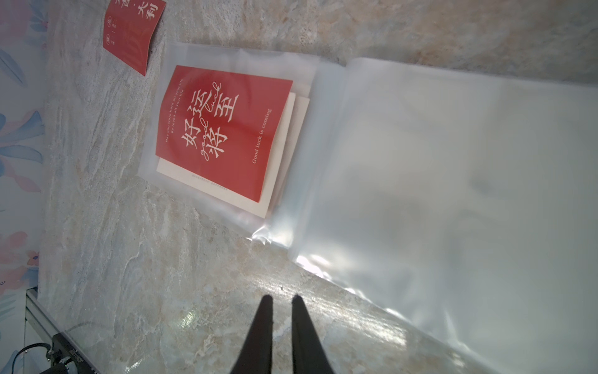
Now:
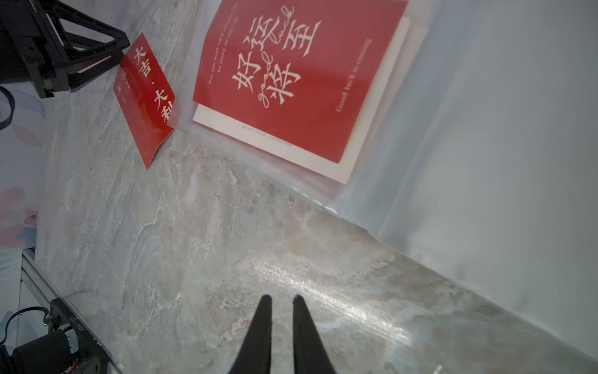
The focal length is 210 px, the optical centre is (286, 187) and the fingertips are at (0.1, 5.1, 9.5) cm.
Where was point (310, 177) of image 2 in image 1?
[244, 213]
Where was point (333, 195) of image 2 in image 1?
[259, 227]
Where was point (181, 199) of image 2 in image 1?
[157, 233]
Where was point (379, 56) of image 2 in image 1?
[277, 122]
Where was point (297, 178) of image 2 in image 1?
[236, 214]
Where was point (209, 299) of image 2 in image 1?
[184, 320]
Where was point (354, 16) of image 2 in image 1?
[260, 91]
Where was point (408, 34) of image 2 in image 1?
[296, 104]
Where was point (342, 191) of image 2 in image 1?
[264, 224]
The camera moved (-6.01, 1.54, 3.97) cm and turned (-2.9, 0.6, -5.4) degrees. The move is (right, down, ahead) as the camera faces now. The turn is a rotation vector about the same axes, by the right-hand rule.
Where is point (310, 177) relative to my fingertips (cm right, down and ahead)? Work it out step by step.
Same point in image 1: (244, 213)
Lens distortion: small
Without the rotation = (244, 213) rotated by (2.9, -0.6, 5.4) degrees = (240, 198)
Disparity in x = 240 - 310 = -70 px
Pixels from centre = 240 - 286 = -46 px
Depth = (focal length · move right - pixels from centre · move ahead) / disparity = (210 · (-6.01) - (-46) · 3.97) / (-70) = (-1262.1 - (-182.62)) / (-70) = -1079.48 / (-70) = 15.4 cm
Right of the camera = (x - centre x) · depth / focal length = (310 - 286) · 15.4 / 210 = 1.8 cm
Down from the camera = (y - centre y) · depth / focal length = (177 - 187) · 15.4 / 210 = -0.7 cm
Offset = (right, down, depth) - fingertips = (1.8, -0.7, 15.4) - (0.1, 5.1, 9.5) = (1.7, -5.8, 5.9) cm
Between the fingers? no
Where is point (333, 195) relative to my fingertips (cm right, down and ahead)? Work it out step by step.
Same point in image 1: (259, 227)
Lens distortion: small
Without the rotation = (259, 227) rotated by (2.9, -0.6, 5.4) degrees = (254, 213)
Disparity in x = 254 - 333 = -79 px
Pixels from centre = 254 - 286 = -32 px
Depth = (focal length · move right - pixels from centre · move ahead) / disparity = (210 · (-6.01) - (-32) · 3.97) / (-79) = (-1262.1 - (-127.04)) / (-79) = -1135.06 / (-79) = 14.4 cm
Right of the camera = (x - centre x) · depth / focal length = (333 - 286) · 14.4 / 210 = 3.2 cm
Down from the camera = (y - centre y) · depth / focal length = (195 - 187) · 14.4 / 210 = 0.5 cm
Offset = (right, down, depth) - fingertips = (3.2, 0.5, 14.4) - (0.1, 5.1, 9.5) = (3.1, -4.6, 4.9) cm
Between the fingers? no
